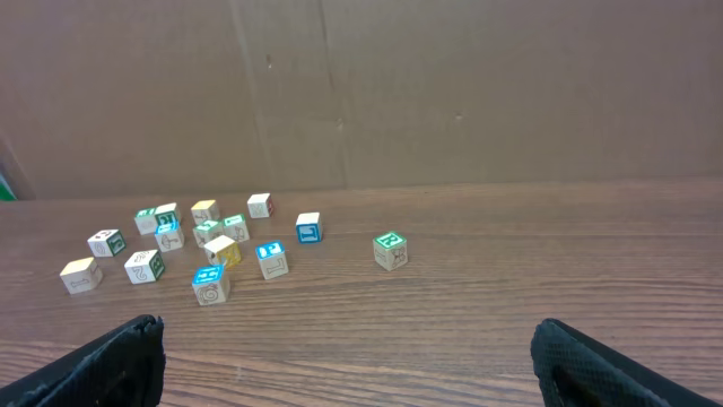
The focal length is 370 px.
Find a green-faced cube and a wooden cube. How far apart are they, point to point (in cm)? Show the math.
Green-faced cube: pixel (390, 243), depth ≈ 41.7 cm
Wooden cube: pixel (81, 275), depth ≈ 45.1 cm
Gap in the image plane ≈ 38.2 cm
Depth gap = 45.1 − 41.7 = 3.4 cm
Total distance = √(gap in the image plane² + depth gap²) = √(38.2² + 3.4²) = 38.4 cm
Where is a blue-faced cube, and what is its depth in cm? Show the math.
Location: (211, 286)
Edges: (207, 267), (214, 303)
Size in the image = √((214 − 207)² + (303 − 267)²) = 37 px
Real size ≈ 4.0 cm
Distance = focal length × real size ÷ size in the image = 370 × 4.0 ÷ 37 = 40.0 cm
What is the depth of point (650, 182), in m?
0.538
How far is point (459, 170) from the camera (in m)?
0.604
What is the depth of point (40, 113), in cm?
74.4
